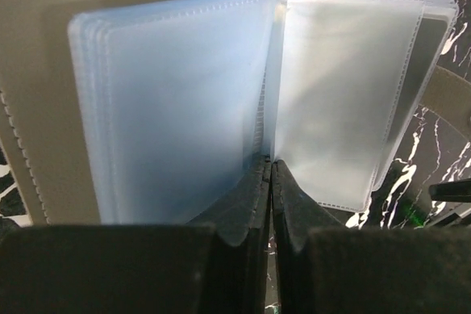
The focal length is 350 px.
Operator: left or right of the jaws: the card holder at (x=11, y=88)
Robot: Left, judging by the image.
